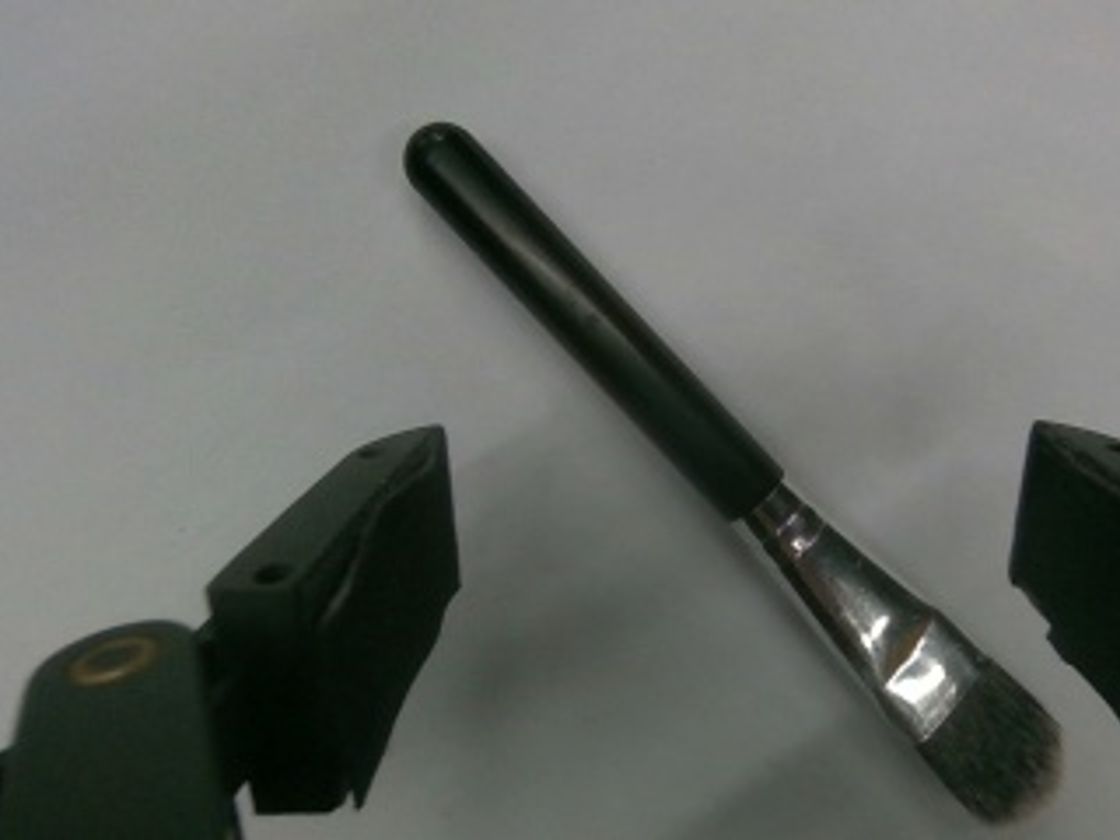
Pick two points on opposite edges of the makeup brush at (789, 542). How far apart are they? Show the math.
True size ≈ 13.8 cm
Opposite edges: (408, 161), (1044, 797)
Apparent size = √((1044 - 408)² + (797 - 161)²) = 899 px
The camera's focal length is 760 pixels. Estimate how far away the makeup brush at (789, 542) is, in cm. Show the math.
Distance = focal length · true size / apparent size = 760 · 13.8 / 899 = 11.7 cm
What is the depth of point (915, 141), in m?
0.128
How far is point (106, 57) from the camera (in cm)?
11.7
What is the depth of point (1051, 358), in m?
0.130
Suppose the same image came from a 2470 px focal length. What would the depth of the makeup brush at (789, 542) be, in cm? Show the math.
Distance = focal length · true size / apparent size = 2470 · 13.8 / 899 = 37.9 cm
